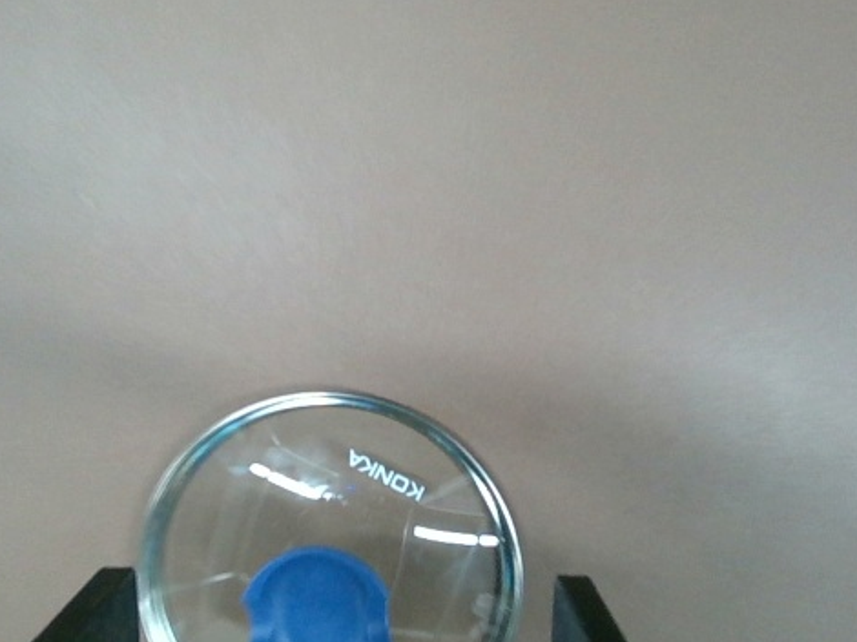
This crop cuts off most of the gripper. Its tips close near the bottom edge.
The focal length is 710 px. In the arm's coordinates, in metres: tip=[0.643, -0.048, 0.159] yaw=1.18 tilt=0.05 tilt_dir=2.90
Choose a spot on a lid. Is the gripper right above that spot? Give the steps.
Lid: at (431, 568)
Going straight down, the gripper lands at: (371, 471)
Error right in the picture ≈ 0.027 m
Error up in the picture ≈ -0.045 m
Picture right, in the arm's axes = (cos(yaw), sin(yaw)) = (cos(1.18), sin(1.18)) = (0.381, 0.925)
Picture up, in the arm's axes = (-sin(yaw), cos(yaw)) = (-0.925, 0.381)
Move = error right · picture right + error up · picture up = 0.027 · (0.381, 0.925) + (-0.045) · (-0.925, 0.381) = (0.052, 0.008) m
New position = tip + move = (0.643, -0.048) + (0.052, 0.008) = (0.695, -0.040) m
Length of the move = √(0.052² + 0.008²) = 0.053 m
Lined up (within 0.02 m)? 0.053 ≥ 0.02, so no
